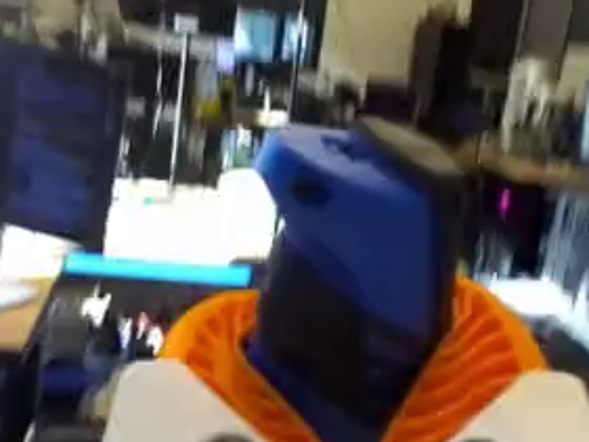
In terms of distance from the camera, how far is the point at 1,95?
5.195ft

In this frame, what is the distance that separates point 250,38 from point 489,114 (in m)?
1.98

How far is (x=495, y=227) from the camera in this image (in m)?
5.25

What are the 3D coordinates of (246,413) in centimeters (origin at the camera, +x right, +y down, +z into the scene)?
(-0.9, 3.7, 14.8)

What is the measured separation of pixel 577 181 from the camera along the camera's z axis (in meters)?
4.69

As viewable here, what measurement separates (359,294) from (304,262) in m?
0.01

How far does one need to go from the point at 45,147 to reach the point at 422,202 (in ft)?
5.02

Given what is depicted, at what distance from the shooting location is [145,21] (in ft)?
17.77

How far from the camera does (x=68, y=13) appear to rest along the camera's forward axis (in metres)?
5.16

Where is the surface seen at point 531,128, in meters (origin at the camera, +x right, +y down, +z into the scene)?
(1.739, -0.677, 5.577)

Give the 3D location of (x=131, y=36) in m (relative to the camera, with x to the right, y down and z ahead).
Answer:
(-1.119, -1.268, 5.378)

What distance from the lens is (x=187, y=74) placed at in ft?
18.21

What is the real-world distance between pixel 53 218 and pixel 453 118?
4.94m

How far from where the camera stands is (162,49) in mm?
5471

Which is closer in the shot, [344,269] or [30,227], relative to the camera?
[344,269]

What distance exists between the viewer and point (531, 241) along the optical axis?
5.09m

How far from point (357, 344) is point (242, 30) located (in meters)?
5.77

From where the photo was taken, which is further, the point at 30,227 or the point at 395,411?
the point at 30,227

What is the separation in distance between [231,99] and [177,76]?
0.43 metres

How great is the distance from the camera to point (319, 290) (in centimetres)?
16.2
